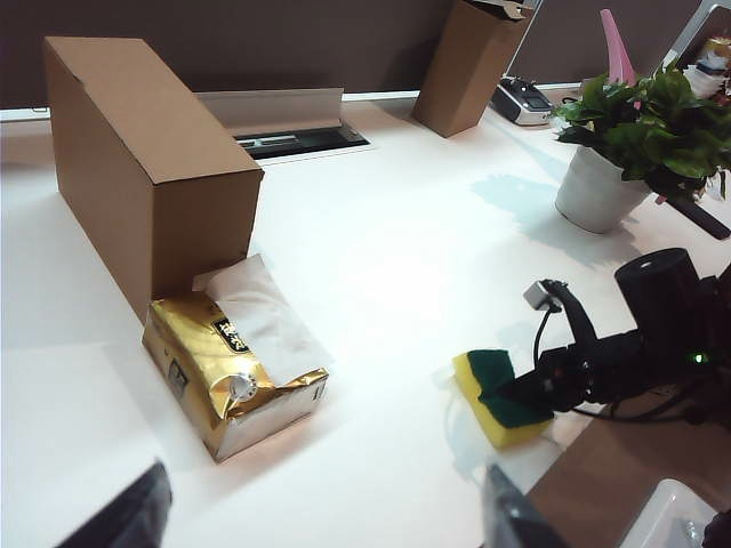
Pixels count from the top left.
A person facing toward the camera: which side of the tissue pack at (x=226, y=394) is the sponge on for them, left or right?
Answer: Left.
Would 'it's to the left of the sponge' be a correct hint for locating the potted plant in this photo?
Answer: No.
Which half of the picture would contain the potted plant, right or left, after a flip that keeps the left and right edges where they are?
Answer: Right.
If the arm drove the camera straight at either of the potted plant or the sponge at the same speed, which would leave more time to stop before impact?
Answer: The potted plant.
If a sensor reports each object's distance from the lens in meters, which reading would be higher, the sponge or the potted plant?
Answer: The potted plant.
